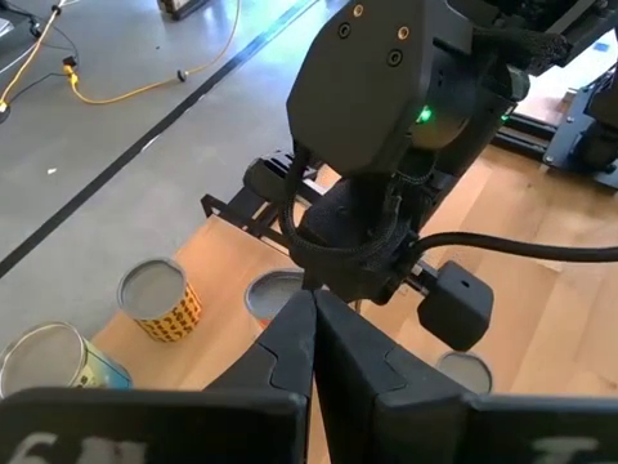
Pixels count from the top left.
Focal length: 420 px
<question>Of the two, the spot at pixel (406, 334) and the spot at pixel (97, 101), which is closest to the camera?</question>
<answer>The spot at pixel (406, 334).</answer>
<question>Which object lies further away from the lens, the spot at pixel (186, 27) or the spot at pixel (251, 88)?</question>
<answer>The spot at pixel (186, 27).</answer>
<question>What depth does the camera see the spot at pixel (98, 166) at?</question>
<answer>6.4 feet.</answer>
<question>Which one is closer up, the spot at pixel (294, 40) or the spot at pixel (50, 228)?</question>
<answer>The spot at pixel (50, 228).</answer>
